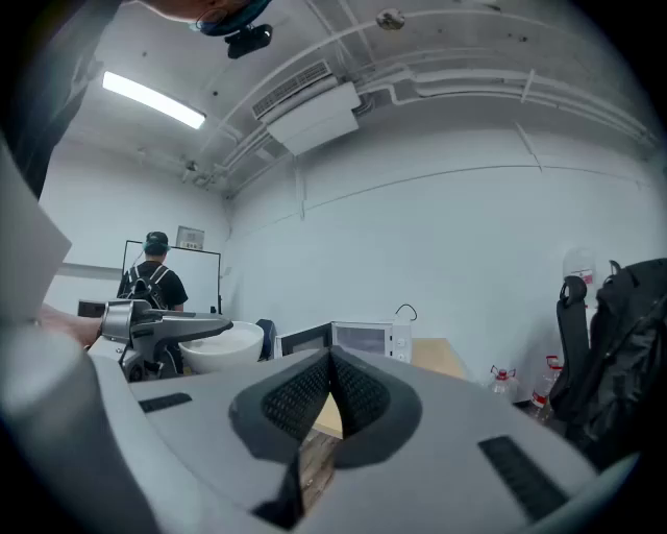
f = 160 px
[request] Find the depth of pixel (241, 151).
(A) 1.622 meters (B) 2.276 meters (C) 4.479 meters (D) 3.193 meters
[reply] A
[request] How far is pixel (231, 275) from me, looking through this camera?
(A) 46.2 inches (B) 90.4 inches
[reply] B
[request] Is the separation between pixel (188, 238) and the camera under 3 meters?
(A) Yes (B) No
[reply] A
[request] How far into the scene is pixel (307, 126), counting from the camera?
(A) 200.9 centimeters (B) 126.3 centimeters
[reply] B
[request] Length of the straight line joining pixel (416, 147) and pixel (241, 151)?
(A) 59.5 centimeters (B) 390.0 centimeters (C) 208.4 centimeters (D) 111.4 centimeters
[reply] C
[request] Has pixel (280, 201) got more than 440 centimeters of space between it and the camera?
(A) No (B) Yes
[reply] A
